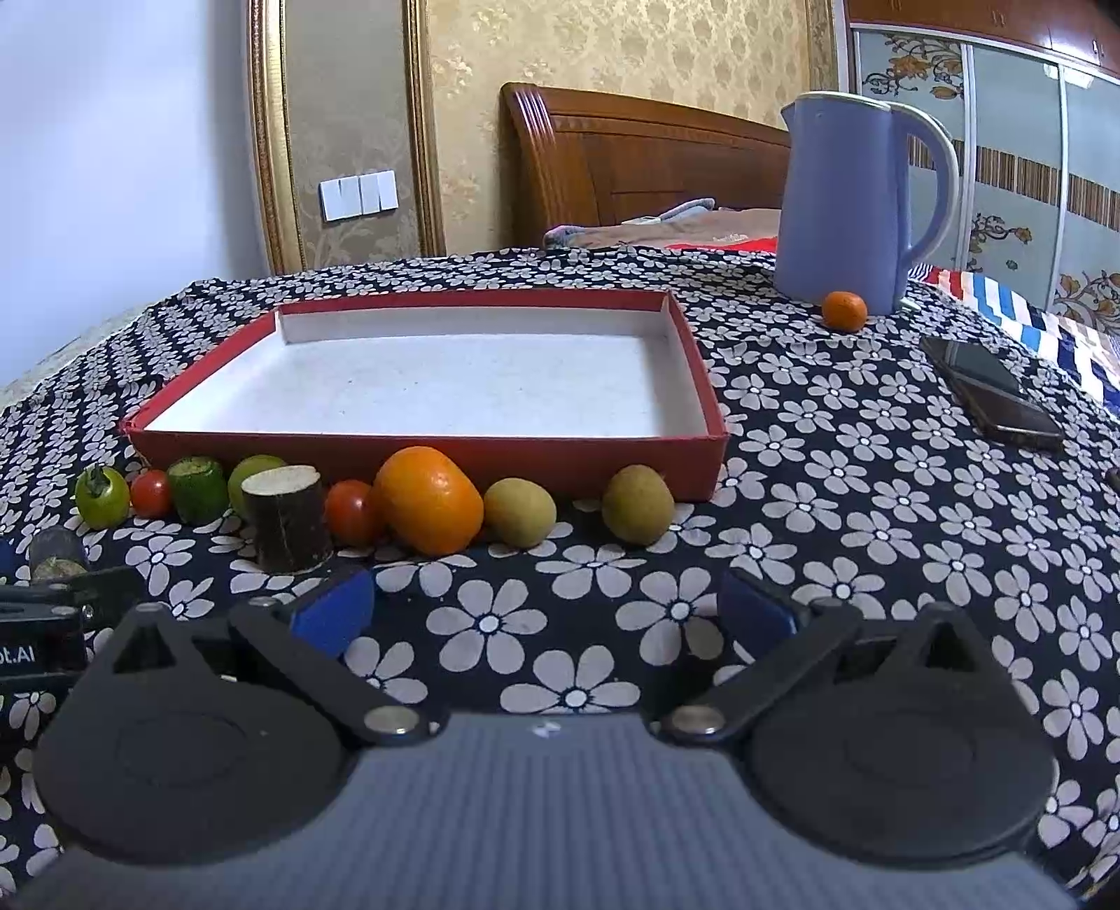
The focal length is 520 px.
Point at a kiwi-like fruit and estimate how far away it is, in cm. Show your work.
Pixel: (639, 503)
Edge pixels: (611, 479), (664, 533)
Apparent size = sqrt((664 - 611)^2 + (533 - 479)^2) = 76 px
Real size ≈ 2.9 cm
Distance = focal length * real size / apparent size = 520 * 2.9 / 76 = 19.8 cm
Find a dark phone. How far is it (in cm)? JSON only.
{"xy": [989, 393], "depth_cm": 27.8}
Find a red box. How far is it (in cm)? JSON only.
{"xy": [558, 390], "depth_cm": 30.8}
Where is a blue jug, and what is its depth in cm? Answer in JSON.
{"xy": [845, 204], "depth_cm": 41.8}
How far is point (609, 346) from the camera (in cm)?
35.8
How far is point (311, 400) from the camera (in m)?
0.315
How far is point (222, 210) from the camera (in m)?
0.884
